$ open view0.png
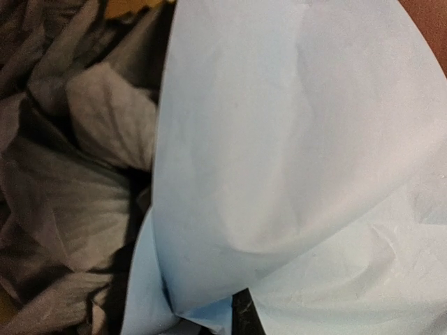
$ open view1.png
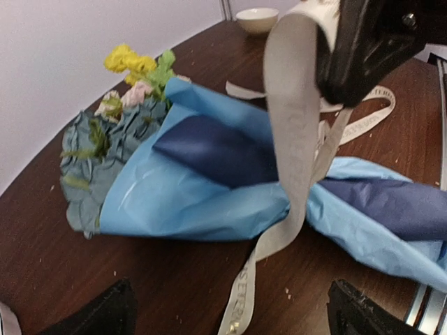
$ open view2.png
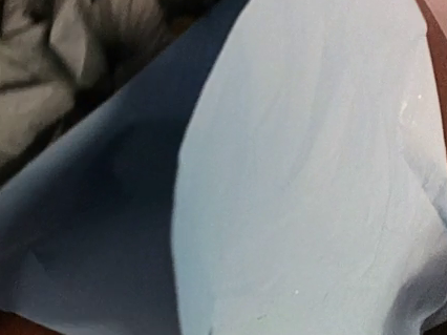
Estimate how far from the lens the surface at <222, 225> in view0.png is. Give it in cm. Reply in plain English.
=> About 9.3 cm.
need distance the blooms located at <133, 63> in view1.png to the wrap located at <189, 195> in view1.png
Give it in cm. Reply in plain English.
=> It's about 30.2 cm.
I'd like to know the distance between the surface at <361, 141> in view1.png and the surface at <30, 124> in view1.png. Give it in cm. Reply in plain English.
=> Estimated: 67.2 cm.
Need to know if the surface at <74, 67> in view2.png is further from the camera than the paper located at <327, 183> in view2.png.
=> no
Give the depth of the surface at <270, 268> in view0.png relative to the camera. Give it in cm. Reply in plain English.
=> Looks like 10.5 cm.
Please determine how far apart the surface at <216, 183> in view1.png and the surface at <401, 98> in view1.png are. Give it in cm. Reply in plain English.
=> I get 38.5 cm.
